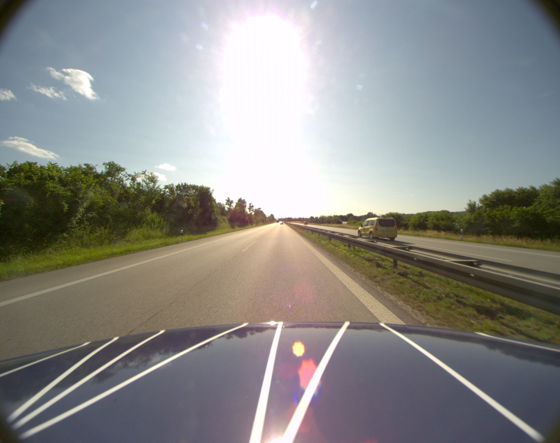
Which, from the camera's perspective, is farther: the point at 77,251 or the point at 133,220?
the point at 133,220

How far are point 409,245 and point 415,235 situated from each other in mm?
1710

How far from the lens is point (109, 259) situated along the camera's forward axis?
9.86m

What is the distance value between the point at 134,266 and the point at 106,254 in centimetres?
364

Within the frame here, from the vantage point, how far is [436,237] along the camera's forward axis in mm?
19881

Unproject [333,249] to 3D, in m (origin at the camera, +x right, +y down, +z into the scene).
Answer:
(2.86, 1.41, 10.71)

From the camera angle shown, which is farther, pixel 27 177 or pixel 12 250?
pixel 27 177

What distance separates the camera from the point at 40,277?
6868 mm

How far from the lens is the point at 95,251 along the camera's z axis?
1187cm

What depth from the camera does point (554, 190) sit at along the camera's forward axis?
190 feet

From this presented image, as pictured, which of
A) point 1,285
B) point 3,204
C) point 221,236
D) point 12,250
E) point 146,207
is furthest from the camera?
point 221,236

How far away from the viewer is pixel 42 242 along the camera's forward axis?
10400mm

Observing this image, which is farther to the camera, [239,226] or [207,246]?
[239,226]

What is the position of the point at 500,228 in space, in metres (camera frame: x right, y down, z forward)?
(25.27, 0.50, 22.71)

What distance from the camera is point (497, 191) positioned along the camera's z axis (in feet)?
243

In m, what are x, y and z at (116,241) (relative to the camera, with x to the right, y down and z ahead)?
(-11.98, 1.29, 14.32)

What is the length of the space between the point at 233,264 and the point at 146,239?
13746 mm

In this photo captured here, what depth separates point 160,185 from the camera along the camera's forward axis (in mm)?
19816

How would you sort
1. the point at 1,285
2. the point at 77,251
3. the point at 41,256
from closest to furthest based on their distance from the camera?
the point at 1,285 < the point at 41,256 < the point at 77,251

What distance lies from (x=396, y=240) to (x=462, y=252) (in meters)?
3.08

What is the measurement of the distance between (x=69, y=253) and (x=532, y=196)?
382ft

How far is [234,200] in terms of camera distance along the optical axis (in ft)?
196

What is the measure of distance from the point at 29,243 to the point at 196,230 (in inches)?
700
